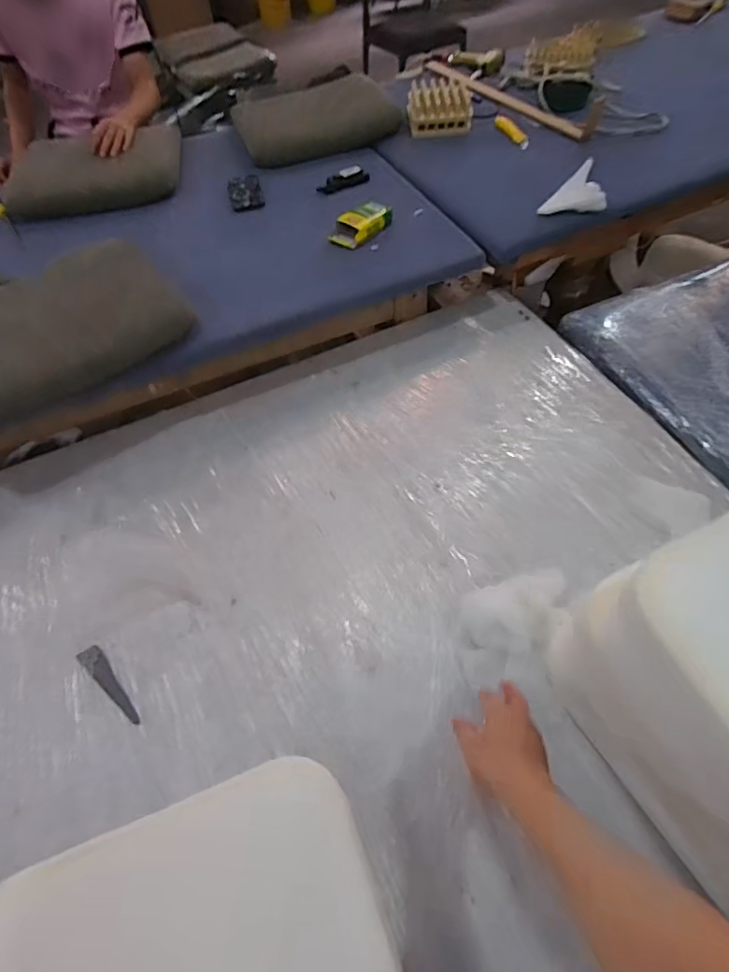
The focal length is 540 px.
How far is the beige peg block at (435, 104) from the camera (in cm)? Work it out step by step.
Opposite edges: (406, 107), (473, 107)
Actual size ≈ 18.7 cm
Apparent size = 473 − 406 = 67 px
Distance = focal length × actual size / apparent size = 540 × 18.7 / 67 = 150.7 cm
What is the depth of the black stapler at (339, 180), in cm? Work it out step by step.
Opposite edges: (316, 191), (368, 173)
Actual size ≈ 14.4 cm
Apparent size = √((368 − 316)² + (191 − 173)²) = 55 px
Distance = focal length × actual size / apparent size = 540 × 14.4 / 55 = 141.4 cm
